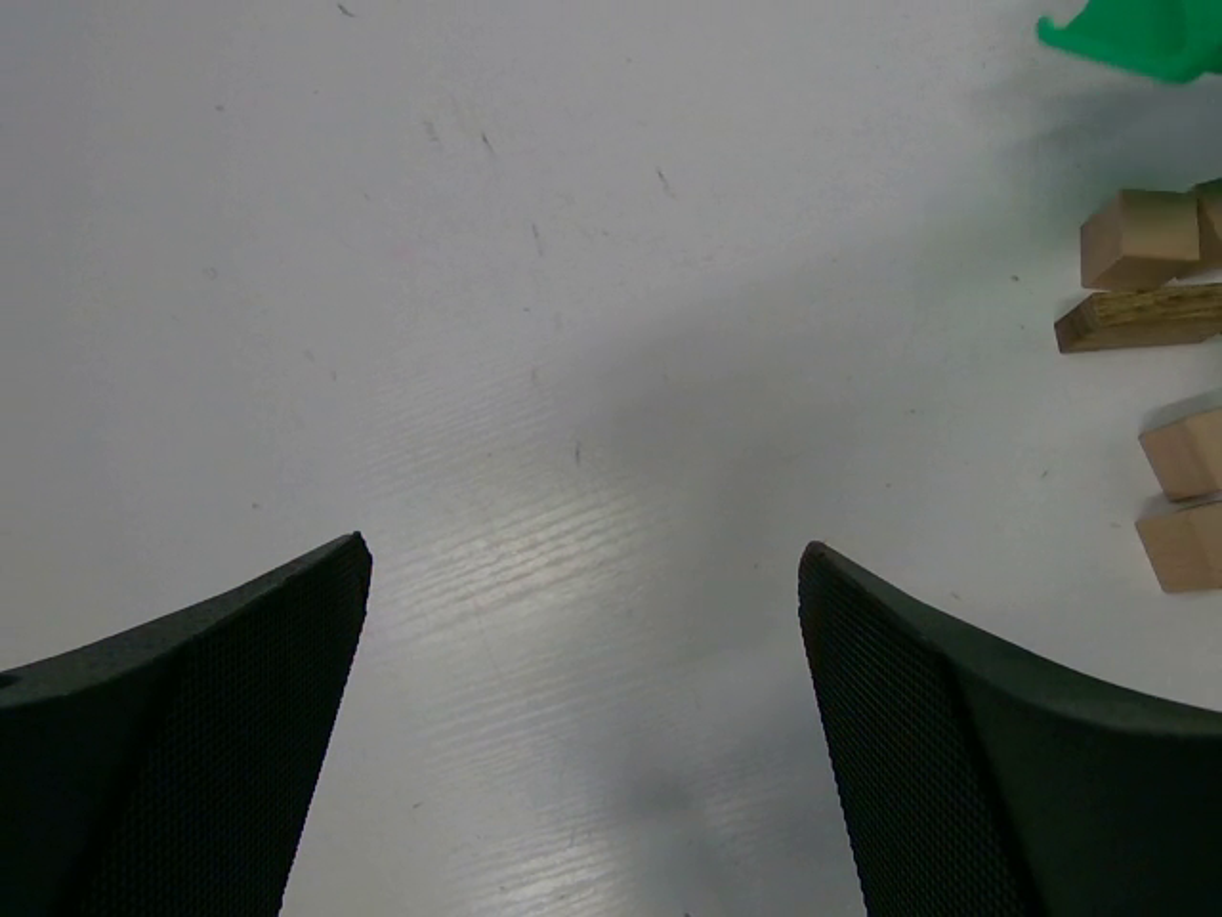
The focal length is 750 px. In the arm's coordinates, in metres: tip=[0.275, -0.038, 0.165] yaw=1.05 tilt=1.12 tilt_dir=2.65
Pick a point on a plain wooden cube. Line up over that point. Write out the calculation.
Plain wooden cube: pixel (1142, 239)
Where the gripper would land: (622, 601)
Error right in the image ≈ 0.209 m
Error up in the image ≈ 0.141 m
Image right, in the arm's axes = (cos(yaw), sin(yaw)) = (cos(1.05), sin(1.05)) = (0.498, 0.867)
Image up, in the arm's axes = (-sin(yaw), cos(yaw)) = (-0.867, 0.498)
Move = error right * image right + error up * image up = 0.209 * (0.498, 0.867) + 0.141 * (-0.867, 0.498) = (-0.018, 0.251) m
Target = tip + move = (0.275, -0.038) + (-0.018, 0.251) = (0.257, 0.213) m
Distance to move = sqrt((-0.018)^2 + 0.251^2) = 0.252 m
Lined up before the move (within 0.02 m)? 0.252 >= 0.02, so no
